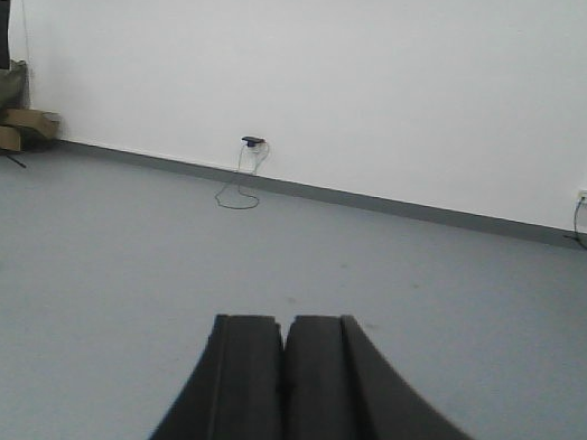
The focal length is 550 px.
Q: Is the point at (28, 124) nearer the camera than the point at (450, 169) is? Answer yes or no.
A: No.
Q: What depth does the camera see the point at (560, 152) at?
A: 2.99 m.
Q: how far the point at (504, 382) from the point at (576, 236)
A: 1.57 m.
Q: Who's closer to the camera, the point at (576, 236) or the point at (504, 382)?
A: The point at (504, 382).
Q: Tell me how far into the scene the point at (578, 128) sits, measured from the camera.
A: 2.93 m.
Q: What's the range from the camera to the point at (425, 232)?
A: 3.22 m.
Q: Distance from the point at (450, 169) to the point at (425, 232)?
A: 0.41 m.
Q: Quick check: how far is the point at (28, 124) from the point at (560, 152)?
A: 4.00 m.
